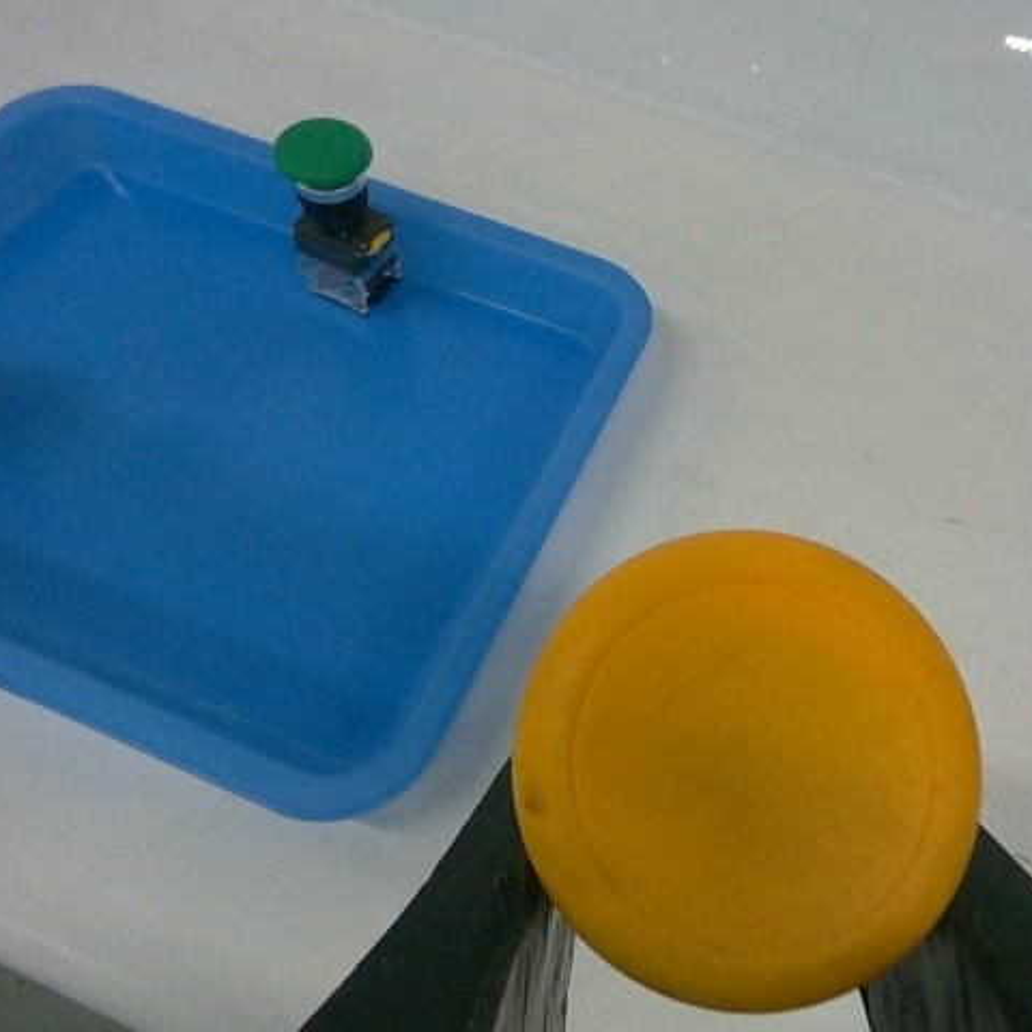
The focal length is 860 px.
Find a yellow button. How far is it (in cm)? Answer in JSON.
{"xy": [747, 740], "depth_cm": 6.9}
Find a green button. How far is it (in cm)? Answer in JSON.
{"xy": [321, 151], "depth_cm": 33.8}
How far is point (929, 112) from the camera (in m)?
0.474
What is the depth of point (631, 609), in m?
0.072
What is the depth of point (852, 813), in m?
0.067
